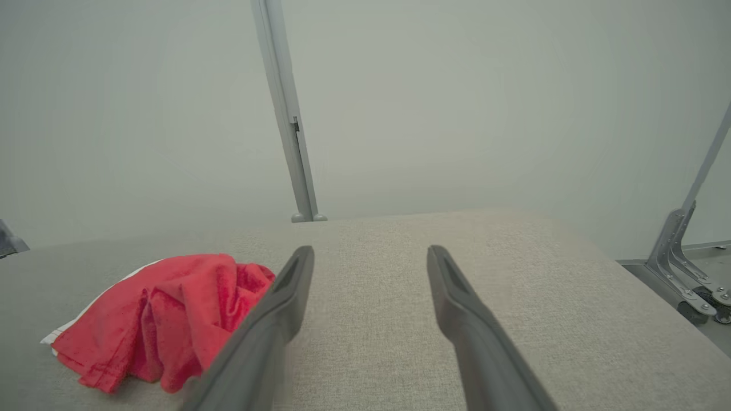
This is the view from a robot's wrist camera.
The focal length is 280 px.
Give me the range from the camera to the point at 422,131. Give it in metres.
0.677

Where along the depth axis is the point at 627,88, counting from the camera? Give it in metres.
0.596

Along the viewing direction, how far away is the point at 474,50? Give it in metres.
0.587

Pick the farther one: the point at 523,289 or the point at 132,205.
point at 132,205

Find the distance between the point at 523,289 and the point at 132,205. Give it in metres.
1.015

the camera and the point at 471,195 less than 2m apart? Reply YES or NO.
YES.

